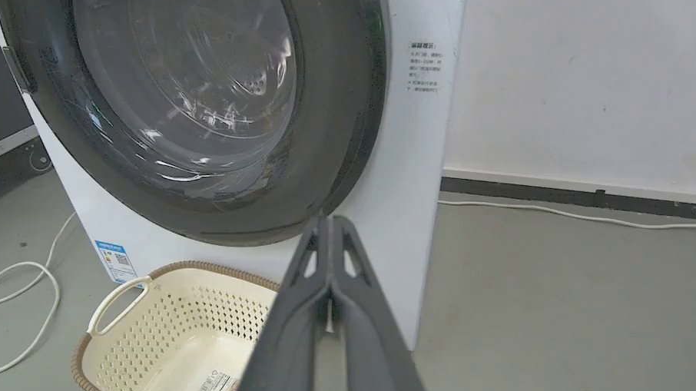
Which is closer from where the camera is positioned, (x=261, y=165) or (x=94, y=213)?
(x=261, y=165)

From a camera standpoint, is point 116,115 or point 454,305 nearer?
point 116,115

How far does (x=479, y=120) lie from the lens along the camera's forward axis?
3.053ft

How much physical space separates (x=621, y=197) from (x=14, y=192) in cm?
172.8

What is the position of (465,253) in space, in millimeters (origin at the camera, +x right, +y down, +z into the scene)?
(259, 129, 850)

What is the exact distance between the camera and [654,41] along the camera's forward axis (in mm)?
767

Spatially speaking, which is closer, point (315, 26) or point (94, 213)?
point (315, 26)

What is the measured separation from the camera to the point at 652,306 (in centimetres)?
71.4

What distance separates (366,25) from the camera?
32.0 cm

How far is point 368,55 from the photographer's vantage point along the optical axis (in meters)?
0.33

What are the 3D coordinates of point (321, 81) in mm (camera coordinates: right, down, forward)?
(-26, -110, 368)

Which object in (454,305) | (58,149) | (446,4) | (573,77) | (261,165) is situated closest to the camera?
(446,4)

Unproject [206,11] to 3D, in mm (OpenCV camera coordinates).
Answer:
(-163, -213, 426)

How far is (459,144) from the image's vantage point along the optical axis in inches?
38.50

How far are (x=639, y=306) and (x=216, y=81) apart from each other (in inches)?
32.57

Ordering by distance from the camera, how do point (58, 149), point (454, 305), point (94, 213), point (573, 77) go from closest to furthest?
point (58, 149)
point (94, 213)
point (454, 305)
point (573, 77)

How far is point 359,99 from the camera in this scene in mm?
355

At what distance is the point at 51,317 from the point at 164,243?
1.081ft

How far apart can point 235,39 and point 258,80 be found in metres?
0.05

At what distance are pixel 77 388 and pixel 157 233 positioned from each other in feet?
0.94

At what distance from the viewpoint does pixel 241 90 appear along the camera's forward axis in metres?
0.47

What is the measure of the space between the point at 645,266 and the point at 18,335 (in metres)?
1.27

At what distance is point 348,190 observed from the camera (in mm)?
405
